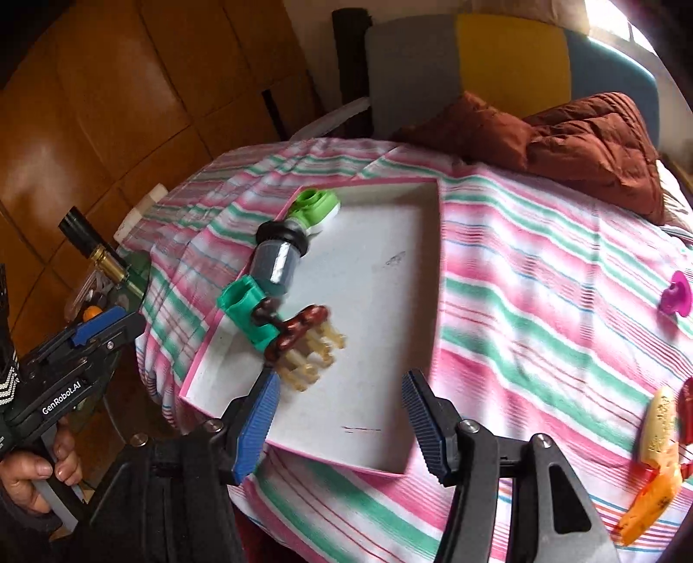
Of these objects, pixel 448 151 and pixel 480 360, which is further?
pixel 448 151

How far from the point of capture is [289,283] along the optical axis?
249 millimetres

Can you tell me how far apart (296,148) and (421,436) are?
0.609 metres

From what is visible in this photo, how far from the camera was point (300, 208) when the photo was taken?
0.289m

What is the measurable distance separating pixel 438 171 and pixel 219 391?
395mm

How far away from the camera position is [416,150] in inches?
15.30

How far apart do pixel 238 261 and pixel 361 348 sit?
8.46 inches

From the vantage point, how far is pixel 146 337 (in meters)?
0.292

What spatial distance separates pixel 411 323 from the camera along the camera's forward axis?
0.672 ft

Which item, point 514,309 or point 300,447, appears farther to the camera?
point 514,309

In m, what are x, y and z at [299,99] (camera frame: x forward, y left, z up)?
(1.096, 0.216, 1.070)

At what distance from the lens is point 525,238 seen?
23.2cm

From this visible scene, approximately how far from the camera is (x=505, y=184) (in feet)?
0.936

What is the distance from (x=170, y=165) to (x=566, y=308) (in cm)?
115.9

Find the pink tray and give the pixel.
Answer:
(435, 277)

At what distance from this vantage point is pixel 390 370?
0.187m

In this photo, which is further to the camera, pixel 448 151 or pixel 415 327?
pixel 448 151

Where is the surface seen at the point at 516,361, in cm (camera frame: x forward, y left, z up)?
(16.6, -13.3, -4.5)

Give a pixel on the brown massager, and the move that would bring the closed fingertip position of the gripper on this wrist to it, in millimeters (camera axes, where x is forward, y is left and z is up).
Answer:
[299, 342], offset (31, 26, 12)
